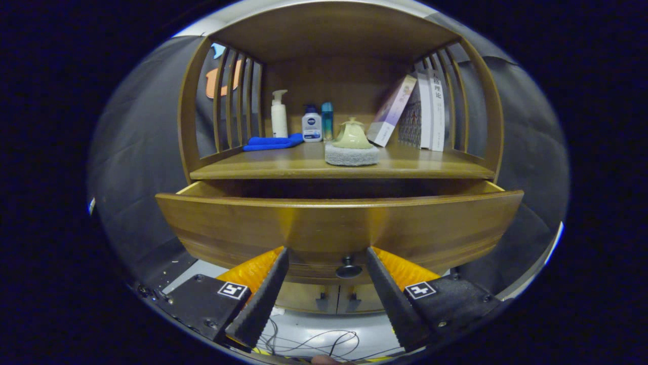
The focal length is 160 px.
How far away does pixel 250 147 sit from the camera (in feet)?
1.229

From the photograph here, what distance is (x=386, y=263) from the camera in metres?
0.108

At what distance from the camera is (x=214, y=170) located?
0.216 meters

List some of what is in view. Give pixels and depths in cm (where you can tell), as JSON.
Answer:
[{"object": "blue cloth", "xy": [271, 142], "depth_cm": 38.3}, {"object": "dark knob", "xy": [348, 267]}, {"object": "drawer", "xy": [339, 223], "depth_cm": 12.6}, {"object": "counter", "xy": [283, 165], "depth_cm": 21.8}]

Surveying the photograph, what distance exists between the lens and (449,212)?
0.120 m

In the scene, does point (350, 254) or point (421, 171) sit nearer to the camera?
point (350, 254)

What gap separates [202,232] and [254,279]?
114 millimetres

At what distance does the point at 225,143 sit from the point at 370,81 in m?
0.484

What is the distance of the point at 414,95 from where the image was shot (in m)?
0.317

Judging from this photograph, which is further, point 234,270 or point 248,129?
point 248,129

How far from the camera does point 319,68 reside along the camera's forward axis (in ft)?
1.308

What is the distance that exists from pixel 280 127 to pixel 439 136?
0.434 meters

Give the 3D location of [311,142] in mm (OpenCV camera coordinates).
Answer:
(-51, -143, 470)

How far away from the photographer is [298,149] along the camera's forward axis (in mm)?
349

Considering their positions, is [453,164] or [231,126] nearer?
[453,164]

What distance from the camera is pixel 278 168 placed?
0.666 feet

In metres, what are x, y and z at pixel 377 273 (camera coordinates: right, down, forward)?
(0.036, 0.076, 0.100)

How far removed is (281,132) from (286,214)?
38.2cm
